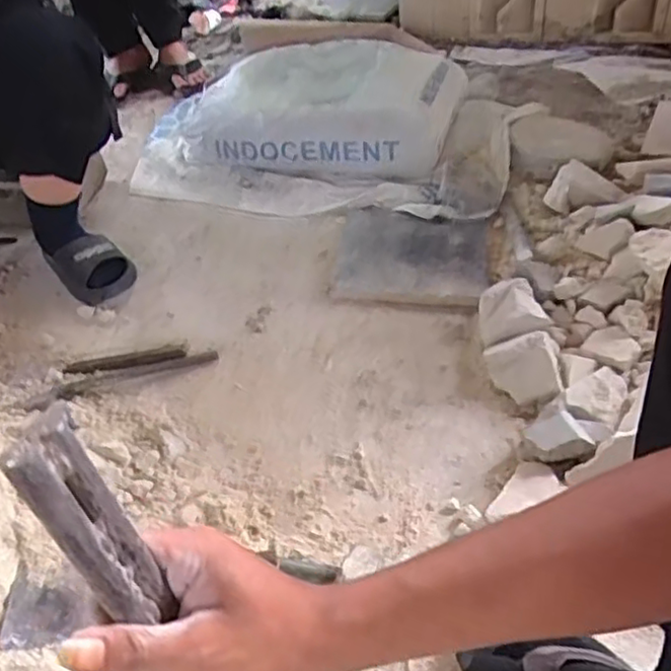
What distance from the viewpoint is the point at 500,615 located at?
34.4 centimetres

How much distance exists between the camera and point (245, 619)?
1.052 ft

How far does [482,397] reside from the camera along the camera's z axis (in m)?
0.90

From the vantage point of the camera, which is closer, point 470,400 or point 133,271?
point 470,400

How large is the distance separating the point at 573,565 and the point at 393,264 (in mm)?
752

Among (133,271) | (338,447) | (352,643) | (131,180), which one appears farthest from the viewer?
(131,180)

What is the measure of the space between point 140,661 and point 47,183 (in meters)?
0.87

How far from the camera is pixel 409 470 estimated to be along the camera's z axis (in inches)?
31.92

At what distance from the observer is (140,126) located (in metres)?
1.50

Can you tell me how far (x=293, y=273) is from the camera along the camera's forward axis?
1.10 m

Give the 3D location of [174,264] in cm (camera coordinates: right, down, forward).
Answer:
(-27.3, -12.1, 114.0)

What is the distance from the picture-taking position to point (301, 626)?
329 millimetres

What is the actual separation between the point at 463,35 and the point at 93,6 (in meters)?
0.96

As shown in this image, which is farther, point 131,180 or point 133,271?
point 131,180

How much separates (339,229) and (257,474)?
1.702ft

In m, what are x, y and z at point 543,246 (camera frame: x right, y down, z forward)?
(0.327, -0.139, 1.056)

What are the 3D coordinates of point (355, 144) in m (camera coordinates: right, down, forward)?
(0.036, -0.351, 1.234)

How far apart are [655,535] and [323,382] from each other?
636 millimetres

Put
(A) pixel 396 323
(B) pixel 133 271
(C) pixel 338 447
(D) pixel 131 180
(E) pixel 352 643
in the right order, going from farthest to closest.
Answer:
(D) pixel 131 180 > (B) pixel 133 271 > (A) pixel 396 323 > (C) pixel 338 447 > (E) pixel 352 643

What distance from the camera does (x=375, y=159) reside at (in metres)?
1.25

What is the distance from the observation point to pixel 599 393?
842 millimetres

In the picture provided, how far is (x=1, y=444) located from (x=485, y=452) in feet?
1.91

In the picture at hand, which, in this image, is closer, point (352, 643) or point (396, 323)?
point (352, 643)
